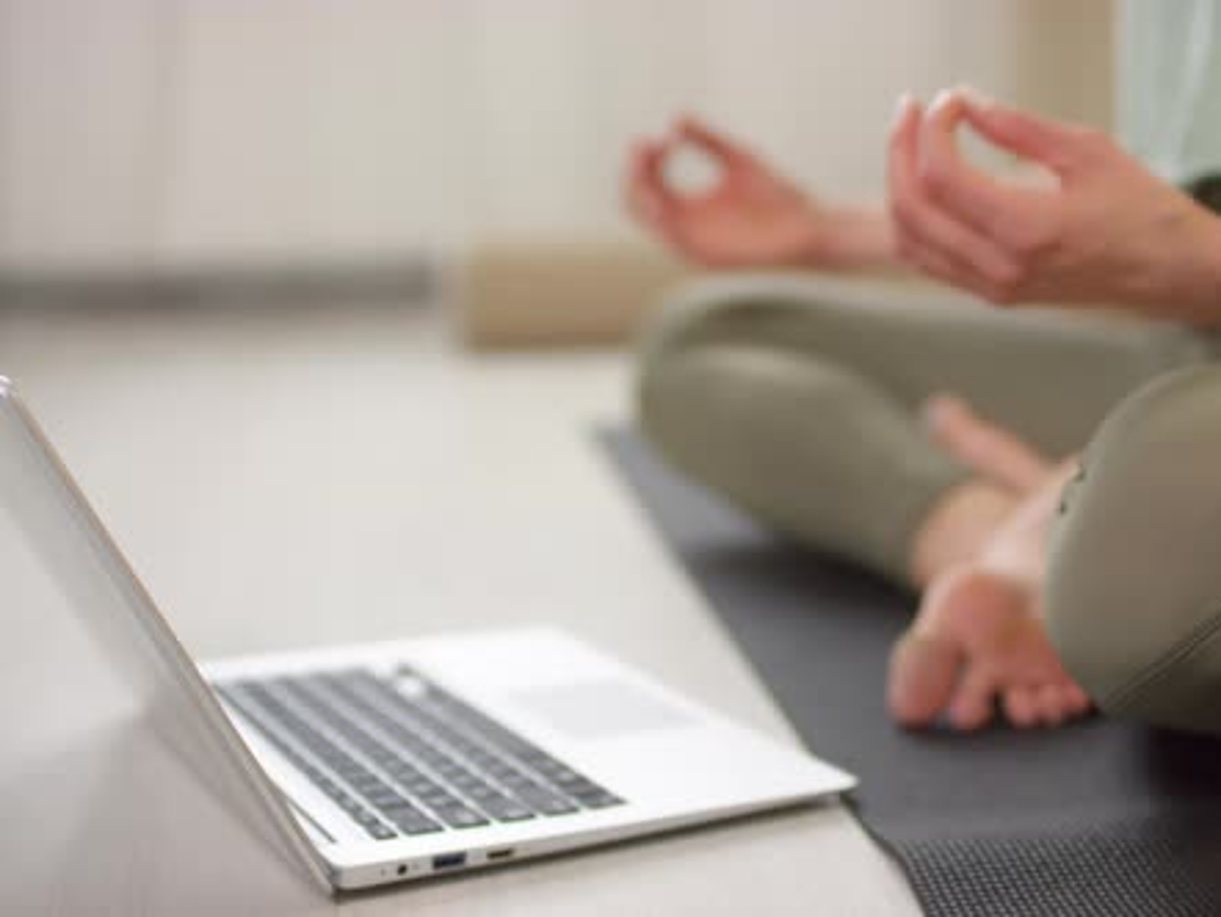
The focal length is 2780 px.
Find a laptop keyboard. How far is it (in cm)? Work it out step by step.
Pixel: (410, 752)
Opposite edges: (216, 691), (617, 805)
Size in pixels = sqrt((617 - 216)^2 + (805 - 691)^2) = 417 px
Actual size: about 20.0 cm
Depth = focal length * actual size / size in pixels = 2780 * 20.0 / 417 = 133.3 cm
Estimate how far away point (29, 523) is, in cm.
111.6
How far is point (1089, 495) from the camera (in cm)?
131.2
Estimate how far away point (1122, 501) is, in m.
1.292
